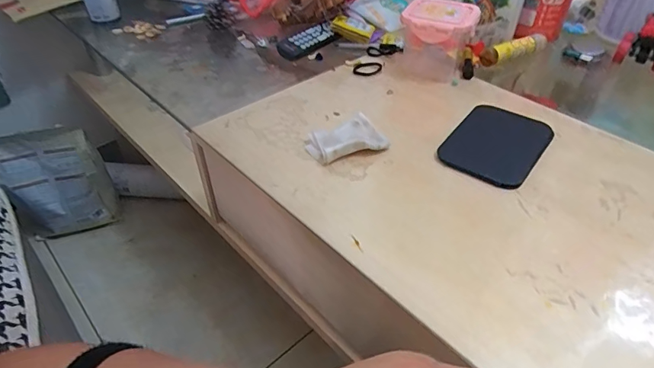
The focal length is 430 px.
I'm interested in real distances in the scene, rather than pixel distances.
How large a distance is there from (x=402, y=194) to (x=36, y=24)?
36.42 inches

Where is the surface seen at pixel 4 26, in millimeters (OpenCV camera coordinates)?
(-723, -353, 983)

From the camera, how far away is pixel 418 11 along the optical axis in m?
0.679

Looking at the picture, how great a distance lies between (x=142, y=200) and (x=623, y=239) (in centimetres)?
112.2

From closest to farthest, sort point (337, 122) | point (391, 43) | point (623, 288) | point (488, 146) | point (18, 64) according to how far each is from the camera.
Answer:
point (623, 288) → point (488, 146) → point (337, 122) → point (391, 43) → point (18, 64)

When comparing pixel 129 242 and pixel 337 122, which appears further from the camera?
pixel 129 242

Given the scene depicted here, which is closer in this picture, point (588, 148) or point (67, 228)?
point (588, 148)

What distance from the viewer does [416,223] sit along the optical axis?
465 millimetres

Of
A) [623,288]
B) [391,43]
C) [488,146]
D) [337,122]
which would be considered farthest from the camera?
[391,43]

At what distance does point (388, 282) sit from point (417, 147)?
223 mm

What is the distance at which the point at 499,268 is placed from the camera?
41.5 cm

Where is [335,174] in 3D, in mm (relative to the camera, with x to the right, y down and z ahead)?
(10, -12, 535)

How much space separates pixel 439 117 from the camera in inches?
24.49

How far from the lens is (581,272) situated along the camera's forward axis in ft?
1.335

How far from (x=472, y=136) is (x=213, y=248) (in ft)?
2.330

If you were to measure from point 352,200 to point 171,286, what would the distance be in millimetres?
745

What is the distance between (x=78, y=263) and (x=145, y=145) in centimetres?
41.2

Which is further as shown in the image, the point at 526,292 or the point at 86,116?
the point at 86,116

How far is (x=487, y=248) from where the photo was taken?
0.436 metres

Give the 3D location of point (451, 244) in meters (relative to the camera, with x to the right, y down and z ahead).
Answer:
(0.129, 0.063, 0.439)

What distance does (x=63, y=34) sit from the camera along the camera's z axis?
97.9 centimetres

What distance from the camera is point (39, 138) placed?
0.988 m

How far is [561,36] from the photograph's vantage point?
2.844 ft
